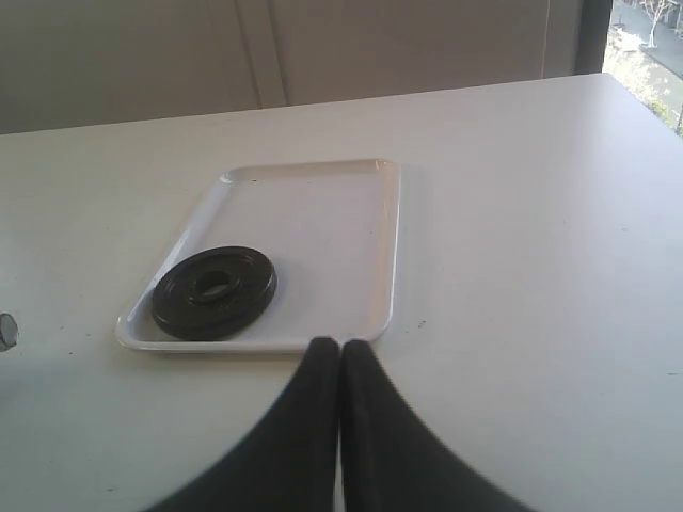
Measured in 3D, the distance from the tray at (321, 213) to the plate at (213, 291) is 126 millimetres.
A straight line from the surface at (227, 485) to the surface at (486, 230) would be 380 millimetres long.
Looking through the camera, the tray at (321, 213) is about 482 millimetres away.
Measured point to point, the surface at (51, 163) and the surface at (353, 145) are 397 millimetres apart.
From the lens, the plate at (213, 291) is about 409 millimetres away.
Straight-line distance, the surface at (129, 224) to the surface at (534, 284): 378 millimetres.
